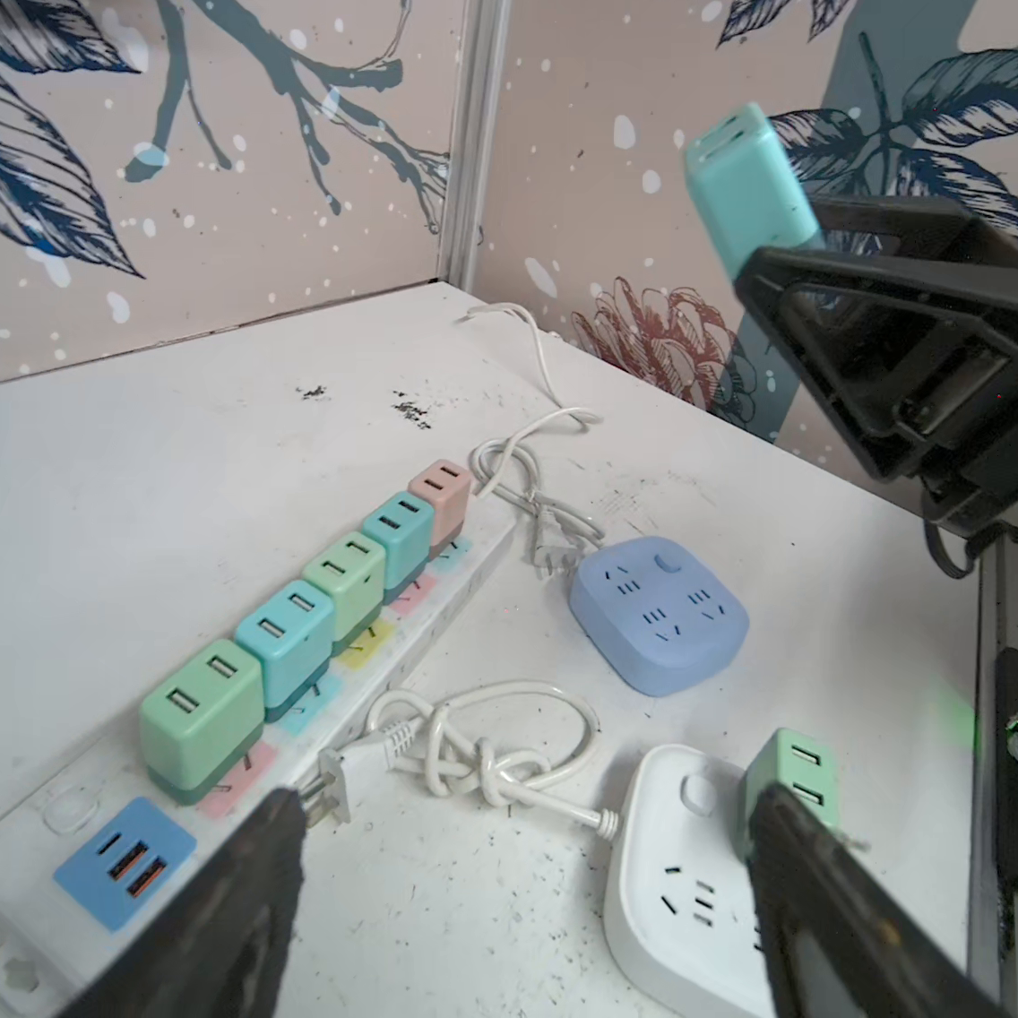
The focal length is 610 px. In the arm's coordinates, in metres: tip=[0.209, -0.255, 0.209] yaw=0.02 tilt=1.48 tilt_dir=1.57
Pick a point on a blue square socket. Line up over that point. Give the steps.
Blue square socket: pixel (118, 870)
Where the gripper would land: below the image
Error right in the image ≈ -0.119 m
Error up in the image ≈ 0.064 m
Image right, in the arm's axes = (cos(yaw), sin(yaw)) = (cos(0.02), sin(0.02)) = (1.000, 0.020)
Image up, in the arm's axes = (-sin(yaw), cos(yaw)) = (-0.020, 1.000)
Move = error right × image right + error up × image up = -0.119 × (1.000, 0.020) + 0.064 × (-0.020, 1.000) = (-0.120, 0.062) m
Goal = tip + move = (0.209, -0.255) + (-0.120, 0.062) = (0.089, -0.193) m
Distance to move = √((-0.120)² + 0.062²) = 0.135 m
Lined up before the move (within 0.02 m)? 0.135 ≥ 0.02, so no
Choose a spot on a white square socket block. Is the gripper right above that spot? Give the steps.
White square socket block: pixel (680, 896)
Where the gripper would land: below the image
Error right in the image ≈ 0.100 m
Error up in the image ≈ 0.072 m
Image right, in the arm's axes = (cos(yaw), sin(yaw)) = (cos(0.02), sin(0.02)) = (1.000, 0.020)
Image up, in the arm's axes = (-sin(yaw), cos(yaw)) = (-0.020, 1.000)
Move = error right × image right + error up × image up = 0.100 × (1.000, 0.020) + 0.072 × (-0.020, 1.000) = (0.099, 0.074) m
Goal = tip + move = (0.209, -0.255) + (0.099, 0.074) = (0.308, -0.181) m
Distance to move = √(0.099² + 0.074²) = 0.124 m
Lined up (within 0.02 m)? 0.124 ≥ 0.02, so no
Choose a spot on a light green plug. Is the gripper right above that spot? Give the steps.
Light green plug: pixel (202, 713)
Where the gripper would land: below the image
Error right in the image ≈ -0.098 m
Error up in the image ≈ 0.095 m
Image right, in the arm's axes = (cos(yaw), sin(yaw)) = (cos(0.02), sin(0.02)) = (1.000, 0.020)
Image up, in the arm's axes = (-sin(yaw), cos(yaw)) = (-0.020, 1.000)
Move = error right × image right + error up × image up = -0.098 × (1.000, 0.020) + 0.095 × (-0.020, 1.000) = (-0.100, 0.093) m
Goal = tip + move = (0.209, -0.255) + (-0.100, 0.093) = (0.109, -0.162) m
Distance to move = √((-0.100)² + 0.093²) = 0.137 m
Lined up (within 0.02 m)? 0.137 ≥ 0.02, so no
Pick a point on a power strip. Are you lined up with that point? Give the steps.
Power strip: pixel (58, 948)
Where the gripper would land: below the image
Error right in the image ≈ -0.125 m
Error up in the image ≈ 0.041 m
Image right, in the arm's axes = (cos(yaw), sin(yaw)) = (cos(0.02), sin(0.02)) = (1.000, 0.020)
Image up, in the arm's axes = (-sin(yaw), cos(yaw)) = (-0.020, 1.000)
Move = error right × image right + error up × image up = -0.125 × (1.000, 0.020) + 0.041 × (-0.020, 1.000) = (-0.126, 0.038) m
Goal = tip + move = (0.209, -0.255) + (-0.126, 0.038) = (0.083, -0.217) m
Distance to move = √((-0.126)² + 0.038²) = 0.132 m
Lined up (within 0.02 m)? 0.132 ≥ 0.02, so no
